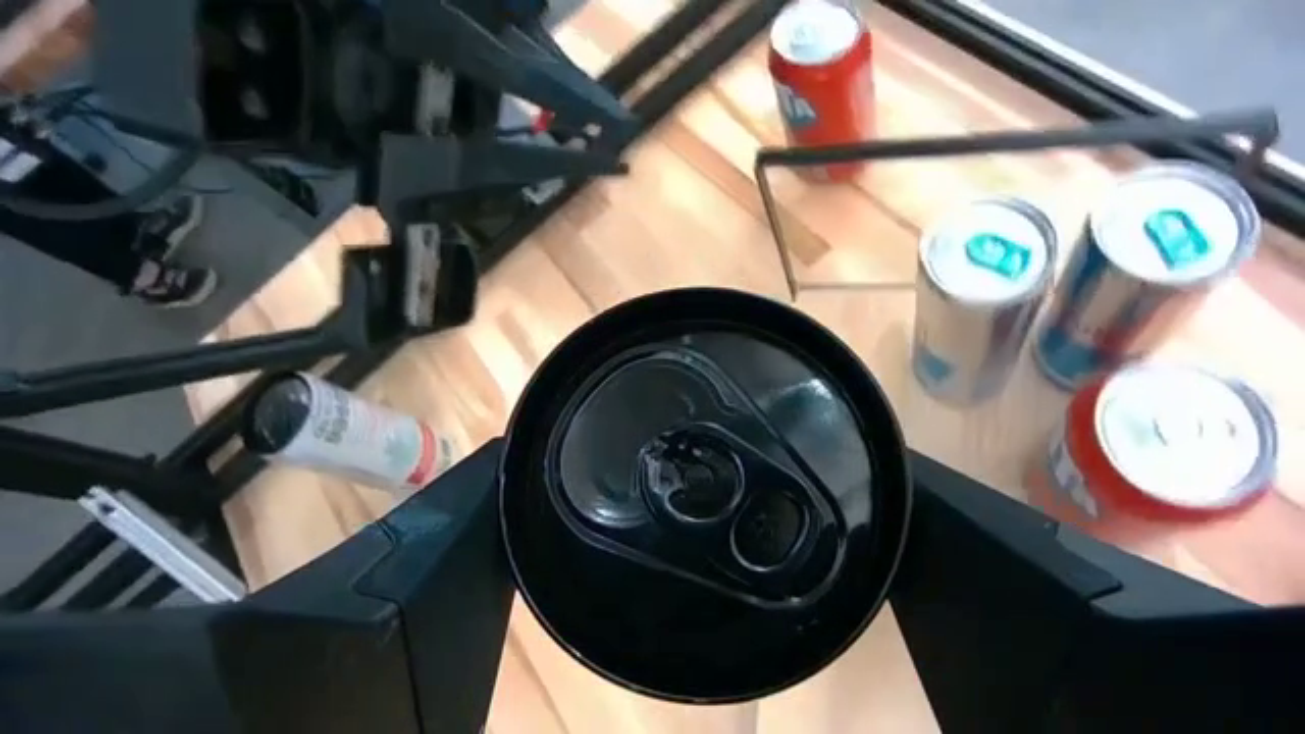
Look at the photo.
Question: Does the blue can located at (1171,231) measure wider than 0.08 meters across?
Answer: No

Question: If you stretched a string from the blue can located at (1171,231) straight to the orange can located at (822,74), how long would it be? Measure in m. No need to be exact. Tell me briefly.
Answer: Just about 0.22 meters.

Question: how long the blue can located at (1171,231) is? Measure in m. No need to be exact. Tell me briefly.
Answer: 0.12 meters.

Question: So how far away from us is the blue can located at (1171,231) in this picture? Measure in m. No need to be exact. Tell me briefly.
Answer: That's 0.25 meters.

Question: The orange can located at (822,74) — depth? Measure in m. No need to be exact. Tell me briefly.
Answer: The orange can located at (822,74) sits about 0.41 meters away.

